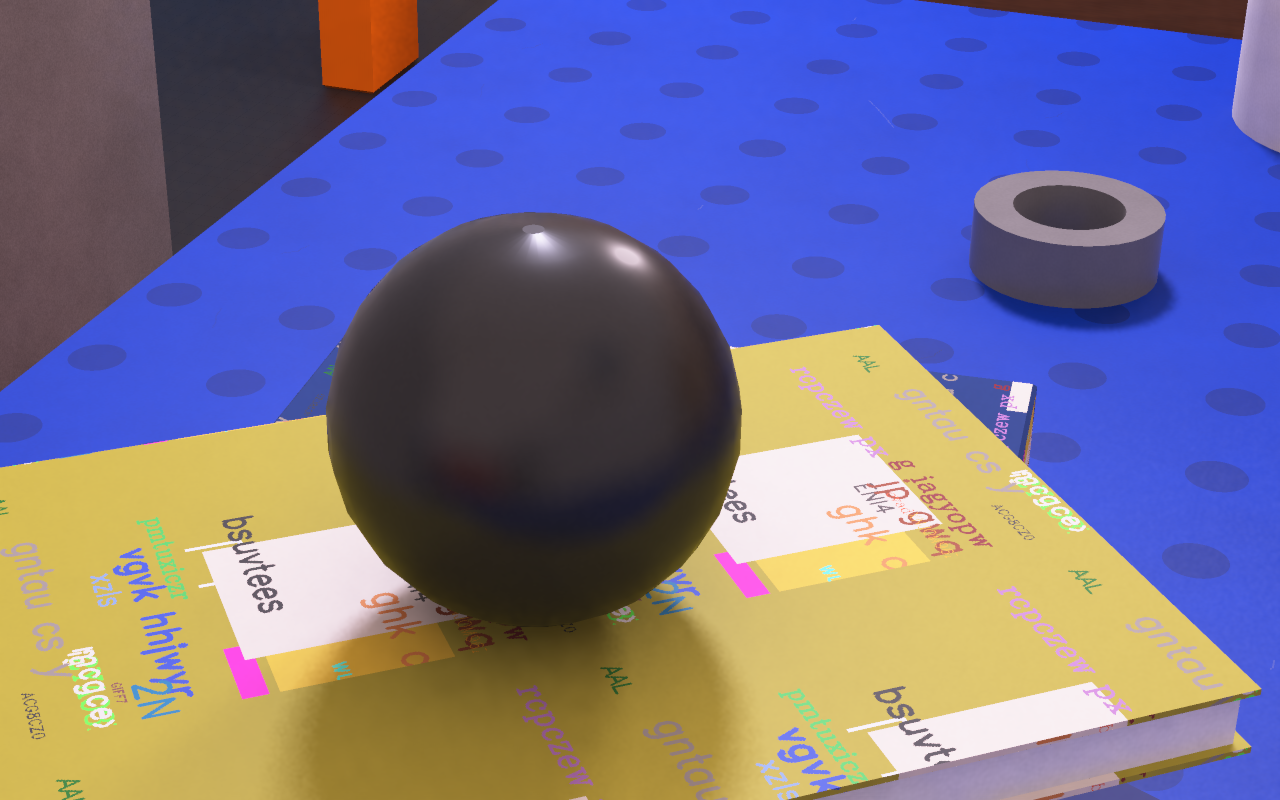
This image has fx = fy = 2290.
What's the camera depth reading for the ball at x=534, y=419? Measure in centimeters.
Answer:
I'd say 28.6 centimeters.
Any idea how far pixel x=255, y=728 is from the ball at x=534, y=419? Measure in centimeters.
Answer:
About 5.6 centimeters, straight-line.
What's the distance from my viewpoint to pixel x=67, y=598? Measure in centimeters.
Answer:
I'd say 32.4 centimeters.
